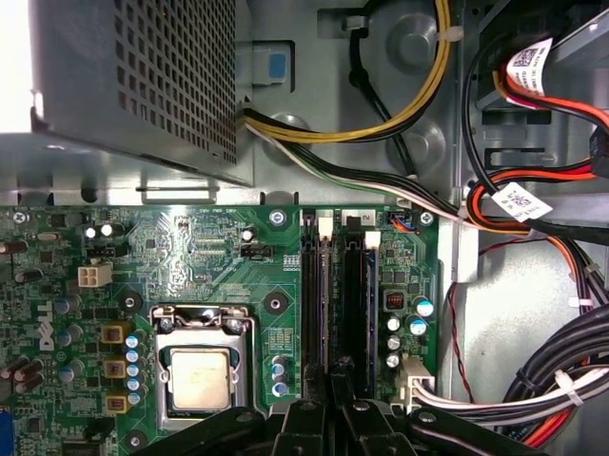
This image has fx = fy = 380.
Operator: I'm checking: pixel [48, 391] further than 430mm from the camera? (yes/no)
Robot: No.
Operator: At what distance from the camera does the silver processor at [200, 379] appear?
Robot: ~188mm.
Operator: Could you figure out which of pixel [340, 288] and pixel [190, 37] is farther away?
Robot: Pixel [340, 288].
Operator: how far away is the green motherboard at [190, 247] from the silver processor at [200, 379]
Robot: ~66mm.
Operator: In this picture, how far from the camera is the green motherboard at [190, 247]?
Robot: ~190mm.
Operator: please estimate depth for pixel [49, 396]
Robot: ~198mm.
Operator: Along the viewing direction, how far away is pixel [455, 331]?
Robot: ~190mm.
